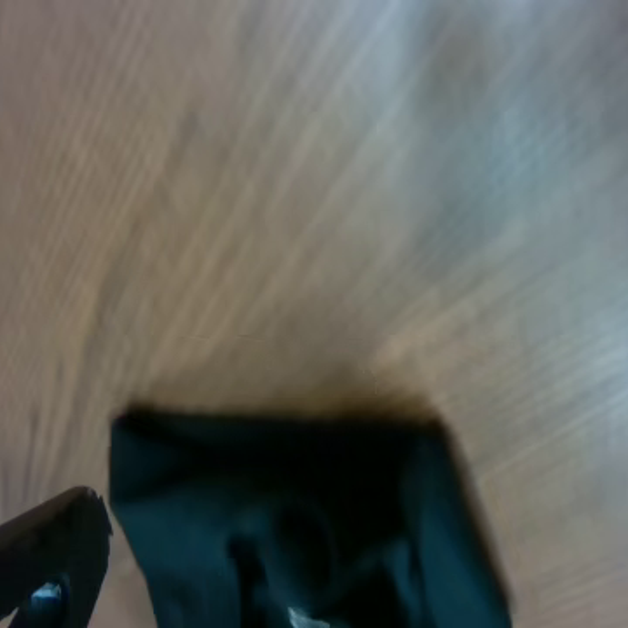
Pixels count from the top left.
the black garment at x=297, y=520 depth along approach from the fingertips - 134 millimeters
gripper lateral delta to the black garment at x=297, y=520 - 37 millimeters left
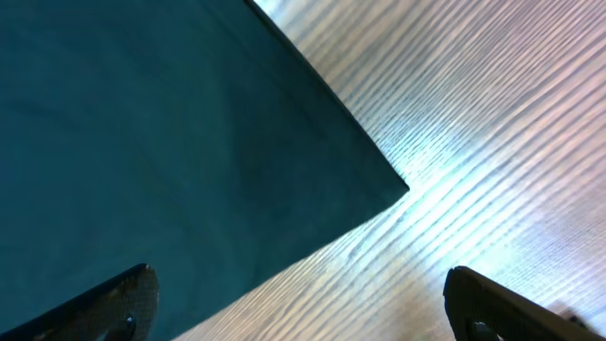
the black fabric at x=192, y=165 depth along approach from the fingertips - 115 millimeters
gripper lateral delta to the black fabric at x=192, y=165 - 73 millimeters left
